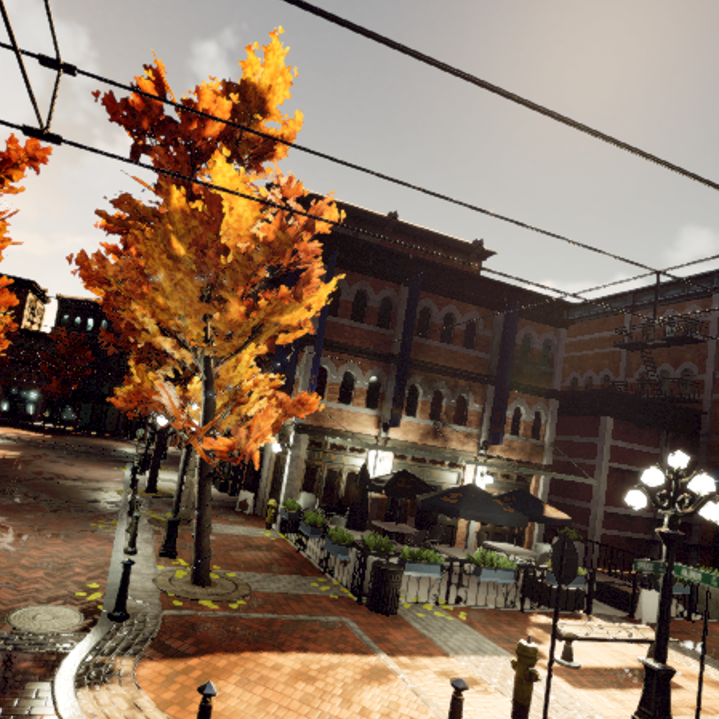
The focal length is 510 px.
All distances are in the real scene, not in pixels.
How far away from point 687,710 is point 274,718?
641cm

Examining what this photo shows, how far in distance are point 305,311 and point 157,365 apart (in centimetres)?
1159

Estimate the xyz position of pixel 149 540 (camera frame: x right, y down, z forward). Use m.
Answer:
(-5.15, 4.43, 11.85)

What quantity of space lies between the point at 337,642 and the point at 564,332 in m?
16.4

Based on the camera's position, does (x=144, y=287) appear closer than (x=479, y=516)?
Yes

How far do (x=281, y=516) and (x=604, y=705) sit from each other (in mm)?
10087

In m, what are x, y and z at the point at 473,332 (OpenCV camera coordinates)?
(4.11, -0.95, 19.53)

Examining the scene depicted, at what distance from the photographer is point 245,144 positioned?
10624 millimetres

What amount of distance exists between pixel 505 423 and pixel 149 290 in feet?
43.5

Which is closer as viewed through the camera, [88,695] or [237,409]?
[88,695]

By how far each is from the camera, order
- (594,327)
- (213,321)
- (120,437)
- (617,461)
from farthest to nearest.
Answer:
(120,437)
(594,327)
(617,461)
(213,321)

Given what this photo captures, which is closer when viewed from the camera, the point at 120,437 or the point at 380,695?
the point at 380,695

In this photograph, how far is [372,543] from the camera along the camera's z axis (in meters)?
10.6

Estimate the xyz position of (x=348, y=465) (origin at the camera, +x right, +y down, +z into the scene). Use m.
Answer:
(-0.43, 3.57, 17.00)

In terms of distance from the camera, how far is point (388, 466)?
655 inches

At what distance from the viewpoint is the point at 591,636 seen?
28.5 feet

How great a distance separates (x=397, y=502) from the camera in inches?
695

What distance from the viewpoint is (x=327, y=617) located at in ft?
29.0

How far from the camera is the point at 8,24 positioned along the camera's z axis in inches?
101

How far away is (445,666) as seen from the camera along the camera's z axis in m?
7.71

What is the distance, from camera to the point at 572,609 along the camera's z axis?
12334 mm

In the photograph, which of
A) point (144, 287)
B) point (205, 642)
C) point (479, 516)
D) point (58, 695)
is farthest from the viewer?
point (479, 516)

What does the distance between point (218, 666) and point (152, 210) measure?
281 inches
